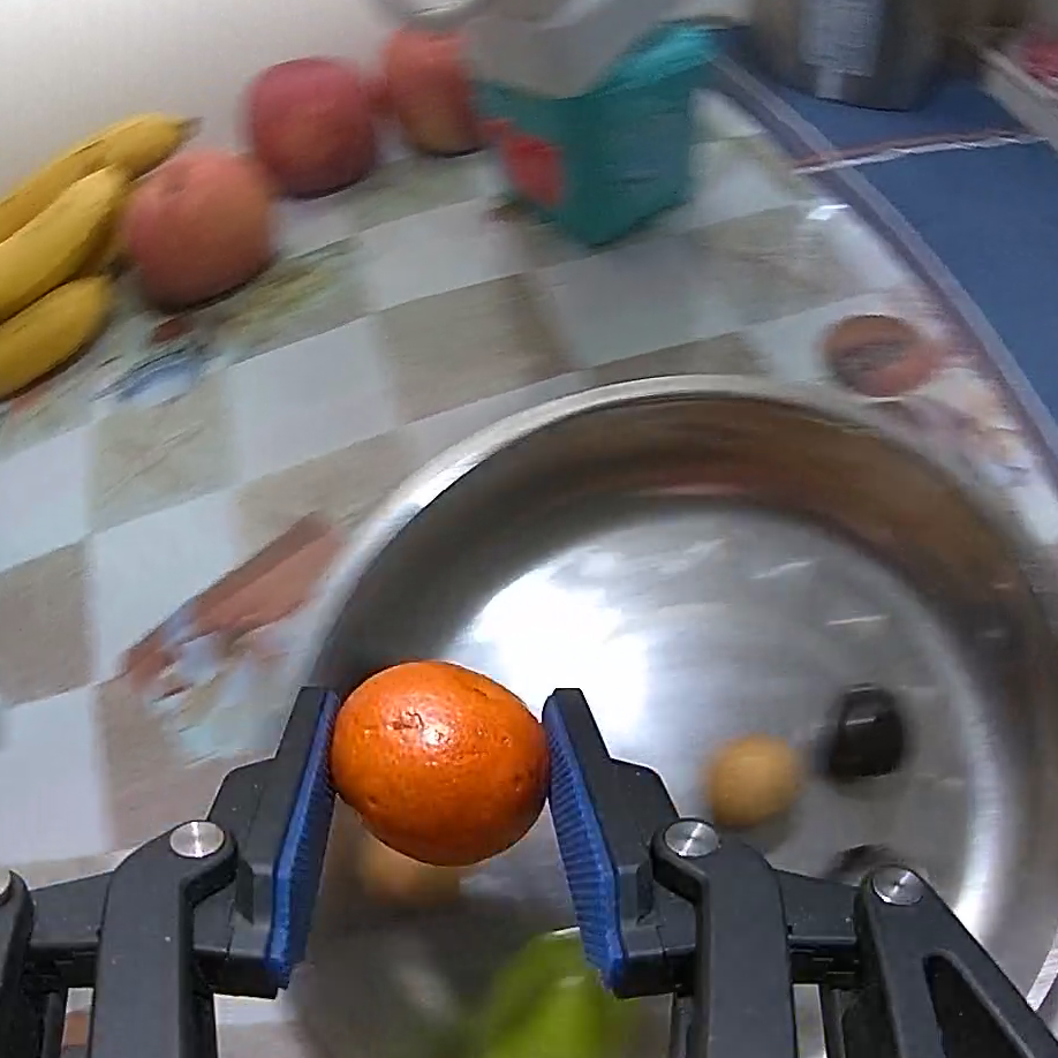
Input: Would you mind estimating how wide the orange at x=439, y=755 is? Reply in plain English.
Output: The real width of the orange at x=439, y=755 is roughly 3.1 cm.
Input: Give me the direct distance from the orange at x=439, y=755 to the teal box at x=606, y=157. Reply in plain English.
Output: The vector from the orange at x=439, y=755 to the teal box at x=606, y=157 has a length of 22.7 cm.
Input: Which is nearer to us in this shot, the orange at x=439, y=755 or the teal box at x=606, y=157? Reply in plain English.
Output: In the depth comparison of the orange at x=439, y=755 and the teal box at x=606, y=157, the closer one is the orange.
Input: How far off is the steel bowl at x=715, y=558 from whoever took this picture? Reply in plain English.
Output: Along the camera's viewing axis, the steel bowl at x=715, y=558 is 20.2 cm out.
